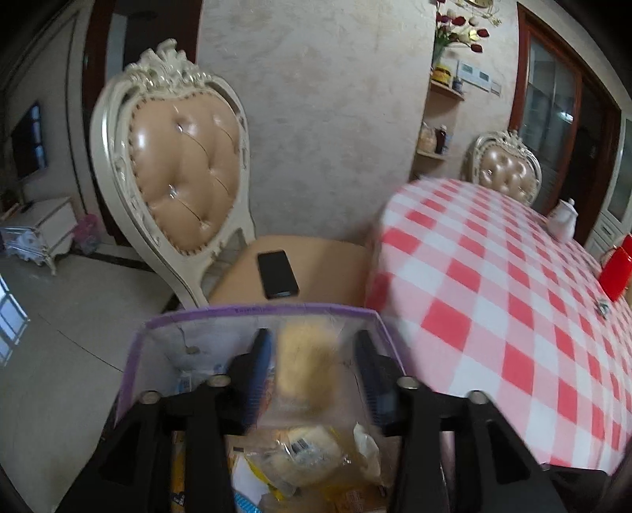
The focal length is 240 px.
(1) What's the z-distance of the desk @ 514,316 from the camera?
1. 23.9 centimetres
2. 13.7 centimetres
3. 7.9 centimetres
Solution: 1. 23.9 centimetres
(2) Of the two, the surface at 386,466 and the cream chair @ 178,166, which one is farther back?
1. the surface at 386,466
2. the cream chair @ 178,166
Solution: 2. the cream chair @ 178,166
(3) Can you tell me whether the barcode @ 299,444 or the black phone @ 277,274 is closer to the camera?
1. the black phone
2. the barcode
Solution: 2. the barcode
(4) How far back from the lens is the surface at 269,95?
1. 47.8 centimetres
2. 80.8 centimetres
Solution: 2. 80.8 centimetres
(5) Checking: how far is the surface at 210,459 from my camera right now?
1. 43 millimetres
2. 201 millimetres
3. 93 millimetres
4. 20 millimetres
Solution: 1. 43 millimetres
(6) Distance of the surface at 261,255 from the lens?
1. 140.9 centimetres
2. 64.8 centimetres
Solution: 2. 64.8 centimetres
